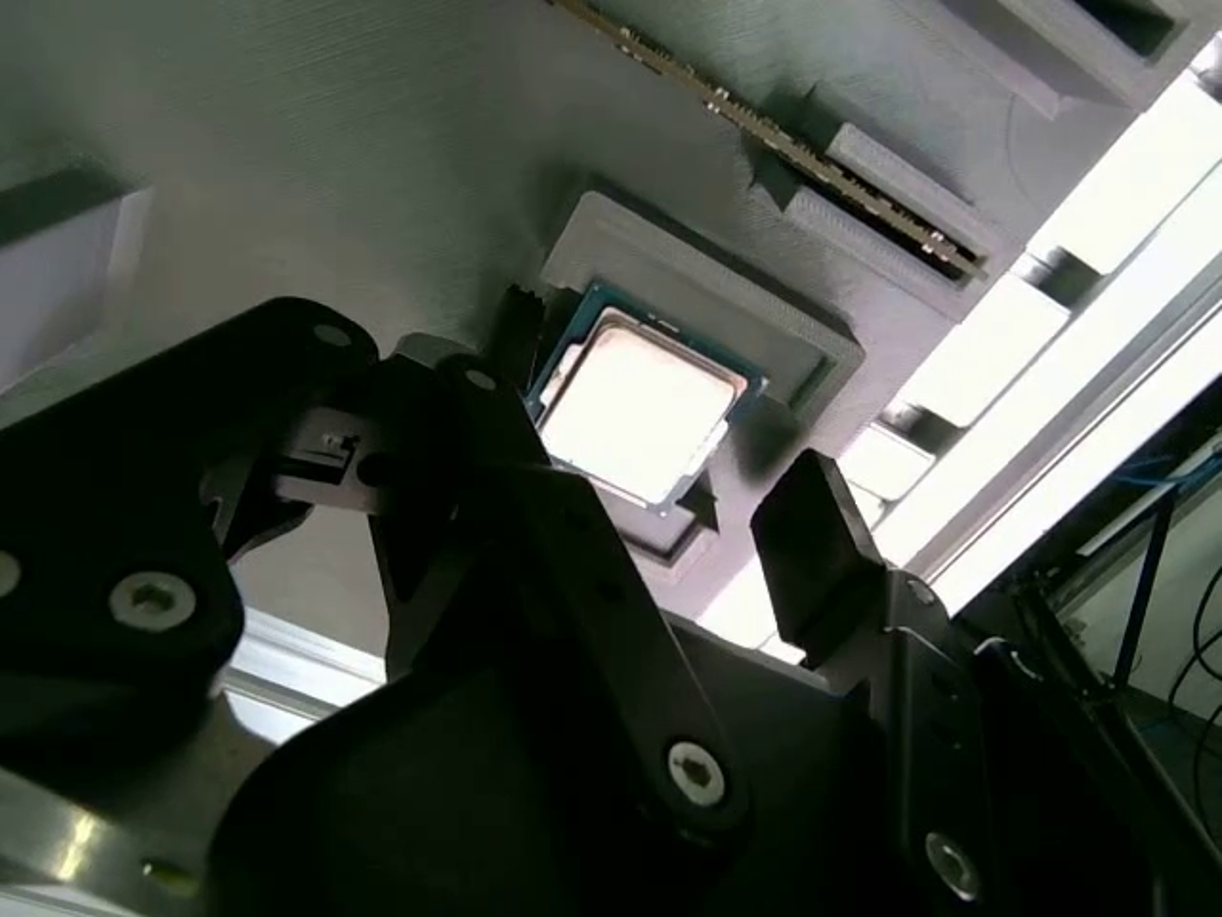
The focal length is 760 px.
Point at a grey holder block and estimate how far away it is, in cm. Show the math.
Pixel: (808, 354)
Edge pixels: (565, 229), (842, 384)
Size in the image = sqrt((842 - 565)^2 + (384 - 229)^2) = 317 px
Physical size ≈ 5.8 cm
Distance = focal length * physical size / size in the image = 760 * 5.8 / 317 = 13.9 cm
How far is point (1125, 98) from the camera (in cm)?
10.3
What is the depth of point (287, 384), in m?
0.09
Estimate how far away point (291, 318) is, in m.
0.10
